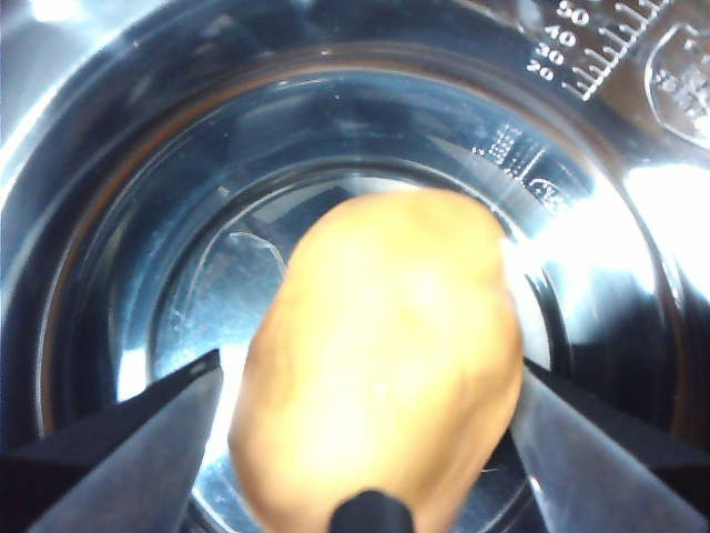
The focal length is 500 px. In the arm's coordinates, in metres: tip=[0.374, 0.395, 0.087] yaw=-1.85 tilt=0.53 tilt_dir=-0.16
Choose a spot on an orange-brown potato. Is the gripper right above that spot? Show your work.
Orange-brown potato: at (383, 344)
Going straight down, the gripper lands at: (363, 361)
Error right in the image ≈ 0.006 m
Error up in the image ≈ 0.005 m
Image right, in the arm's axes = (cos(yaw), sin(yaw)) = (cos(-1.85), sin(-1.85)) = (-0.276, -0.961)
Image up, in the arm's axes = (-sin(yaw), cos(yaw)) = (0.961, -0.276)
Move = error right × image right + error up × image up = 0.006 × (-0.276, -0.961) + 0.005 × (0.961, -0.276) = (0.003, -0.007) m
Goal = tip + move = (0.374, 0.395) + (0.003, -0.007) = (0.377, 0.388) m
Length of the move = √(0.003² + (-0.007)²) = 0.008 m
Lined up (within 0.02 m)? 0.008 < 0.02, so yes
